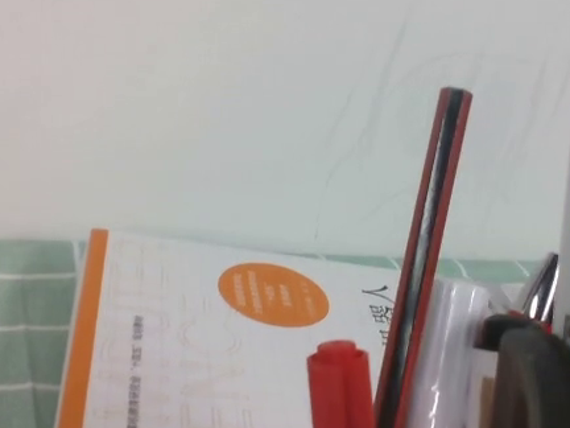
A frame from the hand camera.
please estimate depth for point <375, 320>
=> Approx. 37.3 centimetres
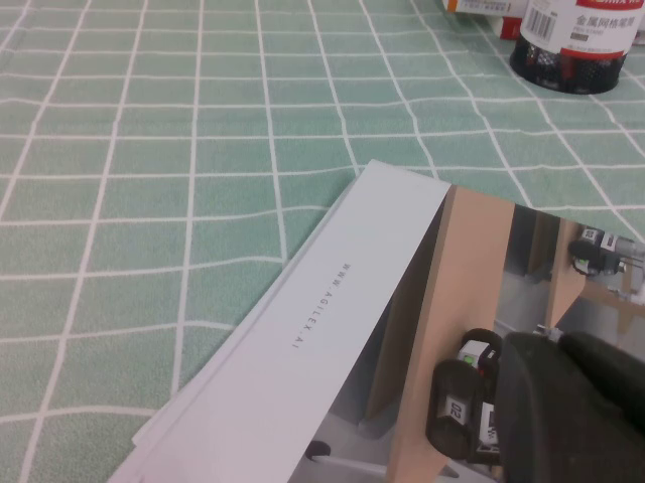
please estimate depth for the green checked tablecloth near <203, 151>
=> Approx. 37.7 centimetres
